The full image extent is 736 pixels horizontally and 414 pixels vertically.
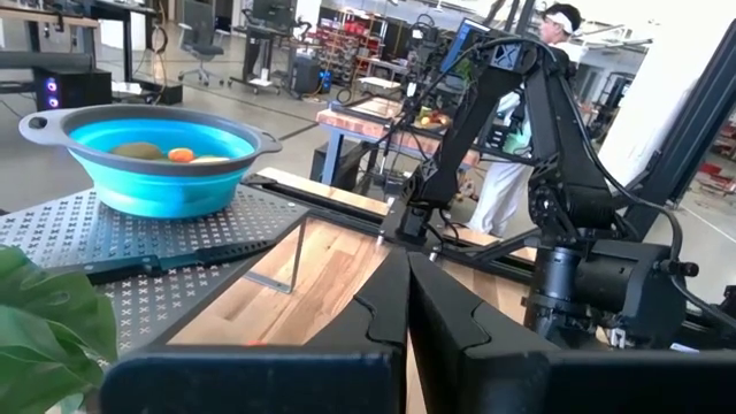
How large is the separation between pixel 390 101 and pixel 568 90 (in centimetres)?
205.1

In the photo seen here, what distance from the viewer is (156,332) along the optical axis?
0.265 m

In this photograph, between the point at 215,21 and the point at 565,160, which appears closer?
the point at 565,160

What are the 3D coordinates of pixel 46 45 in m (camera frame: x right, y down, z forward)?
(-2.696, -1.372, 3.068)

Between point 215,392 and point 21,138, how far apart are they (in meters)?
3.599

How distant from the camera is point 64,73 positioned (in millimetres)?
2641

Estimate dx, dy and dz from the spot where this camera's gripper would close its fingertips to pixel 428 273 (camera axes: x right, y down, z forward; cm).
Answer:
(0.4, -0.4, -2.1)

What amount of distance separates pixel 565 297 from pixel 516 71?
0.964ft

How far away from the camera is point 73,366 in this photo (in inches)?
6.82

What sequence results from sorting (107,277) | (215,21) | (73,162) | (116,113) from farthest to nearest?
1. (215,21)
2. (73,162)
3. (116,113)
4. (107,277)

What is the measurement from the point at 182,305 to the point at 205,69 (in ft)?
17.439

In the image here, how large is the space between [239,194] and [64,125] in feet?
0.625

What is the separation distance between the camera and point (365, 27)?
453.0 cm

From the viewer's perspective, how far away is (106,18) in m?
3.333

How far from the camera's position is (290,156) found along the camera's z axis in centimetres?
332.7

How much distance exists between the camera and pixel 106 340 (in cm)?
22.5

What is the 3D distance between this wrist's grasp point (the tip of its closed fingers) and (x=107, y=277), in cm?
29.1

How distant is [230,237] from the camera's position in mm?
390

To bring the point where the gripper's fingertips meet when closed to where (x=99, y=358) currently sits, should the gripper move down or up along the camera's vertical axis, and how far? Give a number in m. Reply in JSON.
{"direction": "down", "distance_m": 0.058}

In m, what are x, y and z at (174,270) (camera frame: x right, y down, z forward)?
(-0.174, 0.054, 0.329)

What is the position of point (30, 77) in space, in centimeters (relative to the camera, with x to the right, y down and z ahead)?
(-257.4, -100.4, 279.0)

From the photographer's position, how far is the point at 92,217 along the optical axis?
37.2cm

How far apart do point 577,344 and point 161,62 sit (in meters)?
5.128

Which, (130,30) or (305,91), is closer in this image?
(130,30)

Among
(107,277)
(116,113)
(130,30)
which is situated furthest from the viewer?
(130,30)

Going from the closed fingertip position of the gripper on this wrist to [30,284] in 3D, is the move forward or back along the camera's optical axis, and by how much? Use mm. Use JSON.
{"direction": "forward", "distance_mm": 85}
